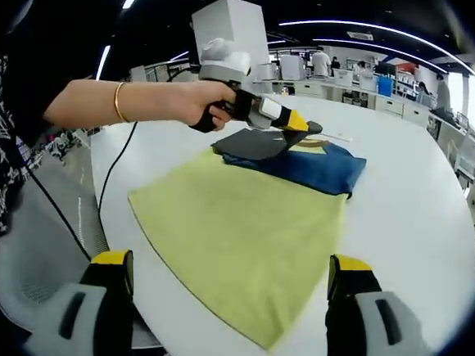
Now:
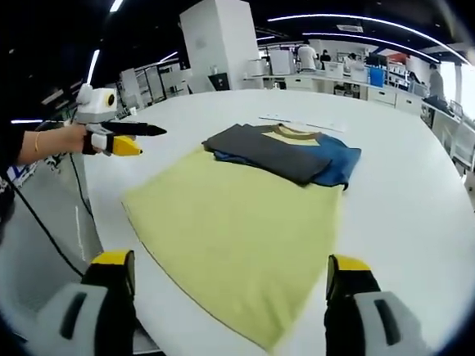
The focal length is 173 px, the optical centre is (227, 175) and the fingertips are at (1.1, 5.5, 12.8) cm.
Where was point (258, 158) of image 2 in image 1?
[266, 163]
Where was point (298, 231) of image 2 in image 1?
[302, 236]
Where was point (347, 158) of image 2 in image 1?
[352, 168]
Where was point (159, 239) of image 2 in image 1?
[164, 236]
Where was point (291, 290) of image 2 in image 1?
[292, 292]
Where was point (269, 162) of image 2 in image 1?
[277, 167]
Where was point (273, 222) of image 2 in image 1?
[279, 226]
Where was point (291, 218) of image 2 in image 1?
[295, 223]
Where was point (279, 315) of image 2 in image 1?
[279, 316]
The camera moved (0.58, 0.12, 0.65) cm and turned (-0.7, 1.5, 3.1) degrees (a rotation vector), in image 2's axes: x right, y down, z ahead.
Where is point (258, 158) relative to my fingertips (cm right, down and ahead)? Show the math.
In image 1: (266, 163)
Lens distortion: small
With the camera's turn undone = (266, 163) rotated by (0.7, -1.5, -3.1) degrees = (261, 159)
Shift in x = 261 - 258 = 3 px, too small to triangulate
Depth by eye ≈ 33.1 cm
Right of the camera = (x - centre x) * depth / focal length = (258 - 227) * 33.1 / 173 = 5.9 cm
Down from the camera = (y - centre y) * depth / focal length = (158 - 175) * 33.1 / 173 = -3.3 cm
Offset = (right, down, depth) - fingertips = (5.9, -3.3, 33.1) - (1.1, 5.5, 12.8) = (4.8, -8.8, 20.3) cm
Would the fingertips close on that exact spot? no
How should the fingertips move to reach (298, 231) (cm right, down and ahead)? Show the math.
In image 1: (302, 236)
Lens distortion: too large to triangulate
Depth by eye ≈ 19.1 cm
Right of the camera ≈ 8.6 cm
Down from the camera ≈ 6.9 cm
Offset = (right, down, depth) - fingertips = (8.6, 6.9, 19.1) - (1.1, 5.5, 12.8) = (7.5, 1.4, 6.3) cm
Would the fingertips close on that exact spot? no
